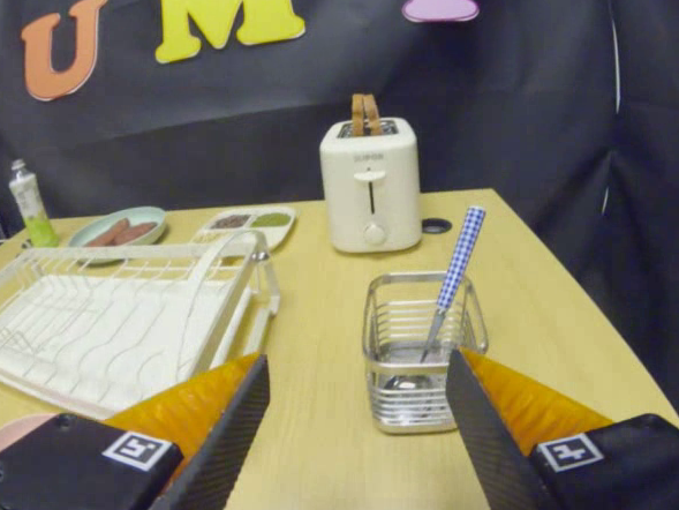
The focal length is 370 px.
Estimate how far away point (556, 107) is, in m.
0.683
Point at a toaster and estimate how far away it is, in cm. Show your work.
Location: (371, 170)
Endpoints: (324, 189), (419, 181)
Span in the image = sqrt((419 - 324)**2 + (189 - 181)**2) = 95 px
Actual span ~ 11.2 cm
Distance = focal length * actual span / span in the image = 370 * 11.2 / 95 = 43.6 cm
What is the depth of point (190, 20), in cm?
59.5
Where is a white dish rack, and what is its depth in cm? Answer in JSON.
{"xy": [95, 323], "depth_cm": 32.3}
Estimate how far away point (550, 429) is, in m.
0.078
